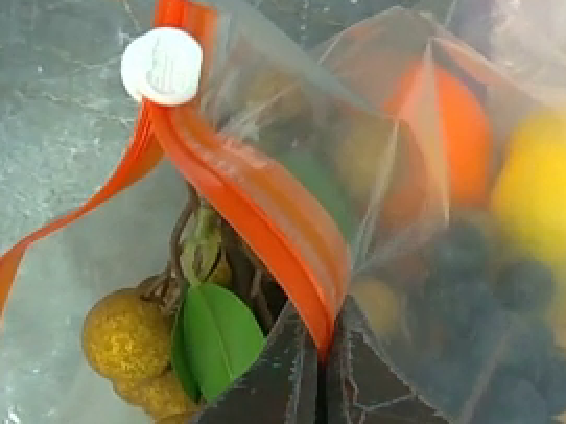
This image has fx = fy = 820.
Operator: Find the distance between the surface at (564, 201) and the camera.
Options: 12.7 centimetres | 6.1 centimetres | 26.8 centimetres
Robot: 26.8 centimetres
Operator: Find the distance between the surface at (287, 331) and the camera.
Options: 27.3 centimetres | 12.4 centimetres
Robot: 12.4 centimetres
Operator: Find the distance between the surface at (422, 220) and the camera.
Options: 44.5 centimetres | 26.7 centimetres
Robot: 26.7 centimetres
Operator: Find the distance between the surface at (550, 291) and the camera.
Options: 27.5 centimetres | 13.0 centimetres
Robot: 27.5 centimetres
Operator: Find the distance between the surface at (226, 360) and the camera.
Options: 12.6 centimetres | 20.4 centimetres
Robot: 20.4 centimetres
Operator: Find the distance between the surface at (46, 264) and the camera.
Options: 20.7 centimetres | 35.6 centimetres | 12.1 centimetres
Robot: 35.6 centimetres
